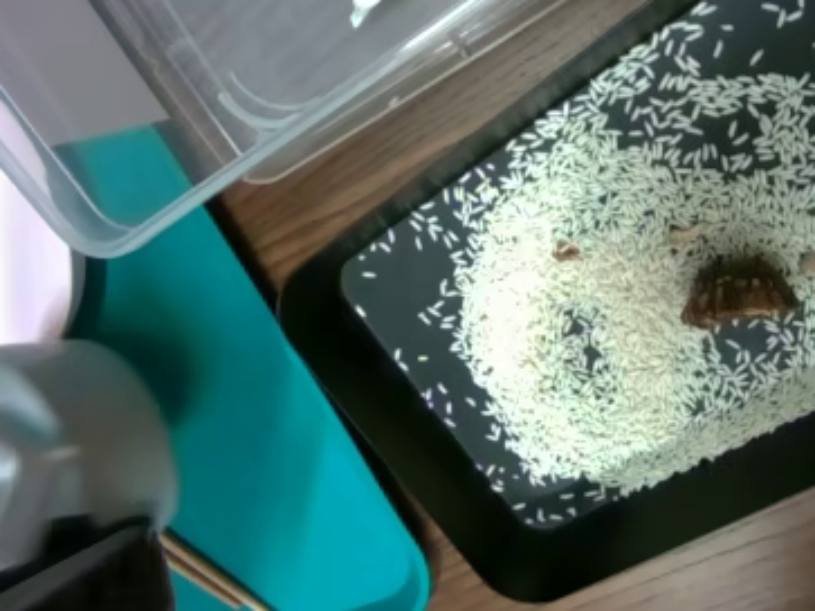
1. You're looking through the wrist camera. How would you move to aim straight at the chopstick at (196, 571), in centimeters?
18.1 cm to the left; 23.9 cm down
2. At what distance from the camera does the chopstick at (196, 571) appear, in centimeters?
41.2 cm
